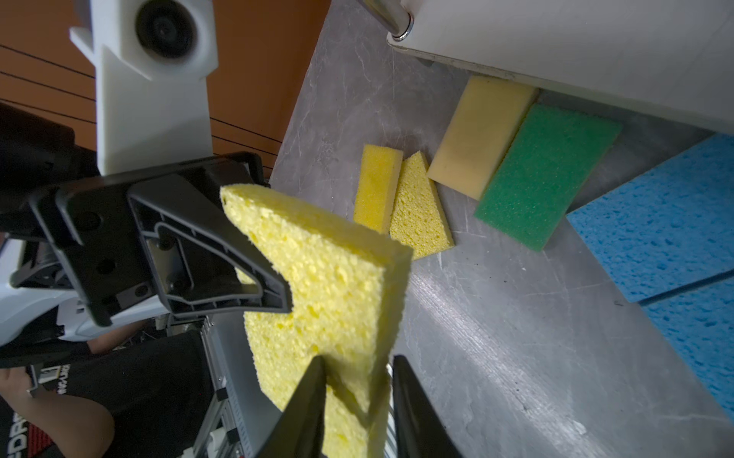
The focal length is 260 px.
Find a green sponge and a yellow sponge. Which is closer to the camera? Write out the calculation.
Green sponge: pixel (562, 142), depth ≈ 22.8 cm
Yellow sponge: pixel (419, 226), depth ≈ 32.5 cm
Comparison: 22.8 < 32.5
Closer: green sponge
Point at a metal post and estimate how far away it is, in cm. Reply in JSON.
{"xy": [393, 16], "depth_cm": 28.1}
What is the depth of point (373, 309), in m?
0.069
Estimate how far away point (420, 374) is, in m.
0.325
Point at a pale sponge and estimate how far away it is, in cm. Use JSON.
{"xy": [342, 266], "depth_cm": 7.2}
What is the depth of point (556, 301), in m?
0.238
